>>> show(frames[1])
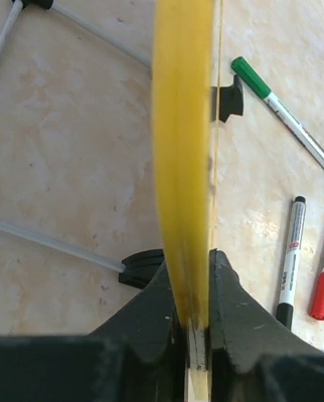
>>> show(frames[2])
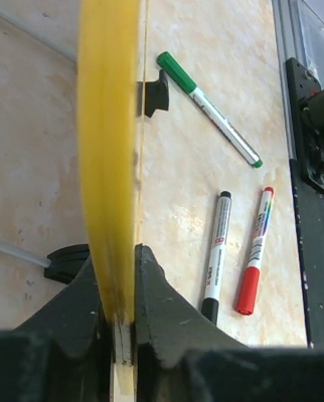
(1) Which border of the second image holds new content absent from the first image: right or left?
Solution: right
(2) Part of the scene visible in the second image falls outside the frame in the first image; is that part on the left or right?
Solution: right
